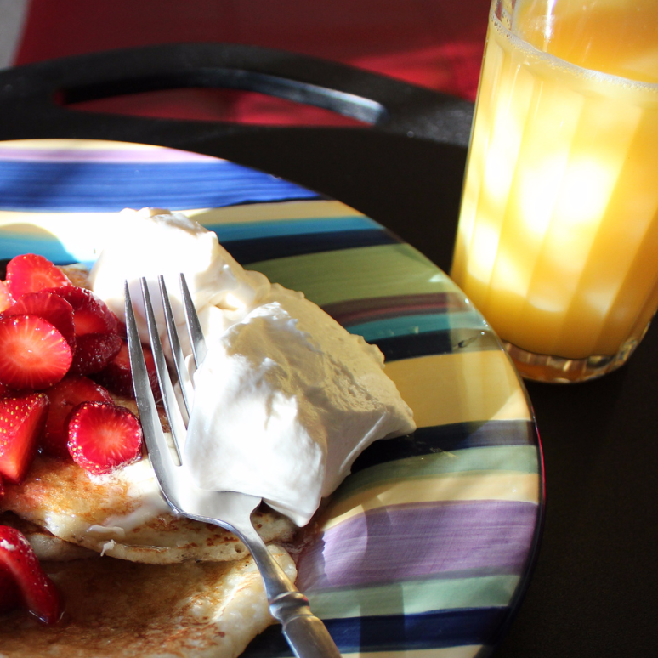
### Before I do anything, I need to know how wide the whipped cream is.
5.8 cm

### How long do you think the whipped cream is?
10.2 cm

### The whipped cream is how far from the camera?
33.0 cm

